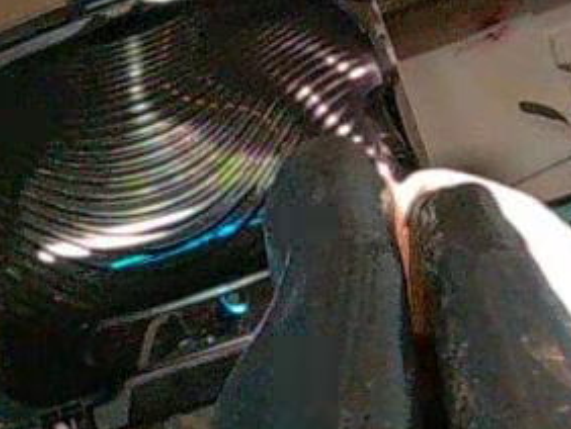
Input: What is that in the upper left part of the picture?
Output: It is a glossy dark surface with many curved, concentric ridges that catch the light.
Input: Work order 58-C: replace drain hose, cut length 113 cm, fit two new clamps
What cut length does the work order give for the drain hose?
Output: 113 cm
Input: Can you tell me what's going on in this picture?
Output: Two dark gripper fingers reach in beside a bright white item, with a shiny black surface covered in curved ridges behind them.
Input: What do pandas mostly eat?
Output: Bamboo
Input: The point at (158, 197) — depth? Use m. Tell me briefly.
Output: Approximately 0.742 m.
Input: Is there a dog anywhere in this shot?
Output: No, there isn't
